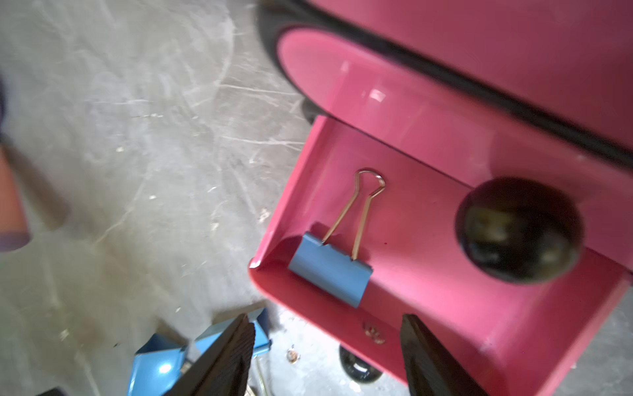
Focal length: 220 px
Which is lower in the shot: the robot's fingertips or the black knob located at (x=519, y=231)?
the robot's fingertips

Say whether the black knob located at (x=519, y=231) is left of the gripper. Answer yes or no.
no

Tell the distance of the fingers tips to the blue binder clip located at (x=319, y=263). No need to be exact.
approx. 6 cm

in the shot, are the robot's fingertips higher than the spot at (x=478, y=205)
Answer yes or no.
no

